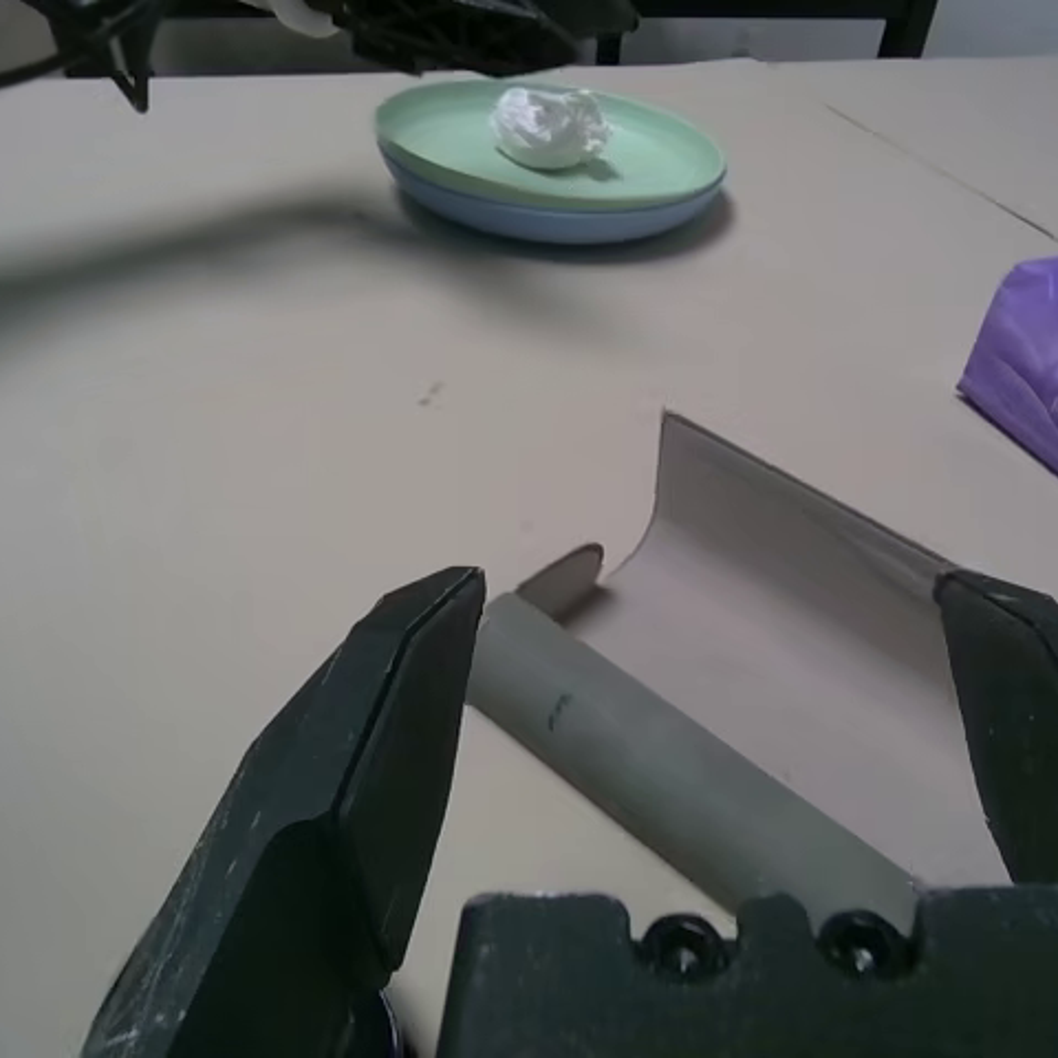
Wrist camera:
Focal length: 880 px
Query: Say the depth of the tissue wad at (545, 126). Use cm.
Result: About 45.3 centimetres from the camera.
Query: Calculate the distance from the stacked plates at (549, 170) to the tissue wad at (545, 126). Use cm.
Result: Looks like 2.6 centimetres.
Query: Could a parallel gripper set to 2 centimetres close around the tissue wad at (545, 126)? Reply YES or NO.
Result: NO
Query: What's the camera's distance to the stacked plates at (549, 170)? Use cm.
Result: The camera is 47.4 centimetres from the stacked plates at (549, 170).
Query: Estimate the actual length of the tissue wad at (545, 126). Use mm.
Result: It's 60 millimetres long.
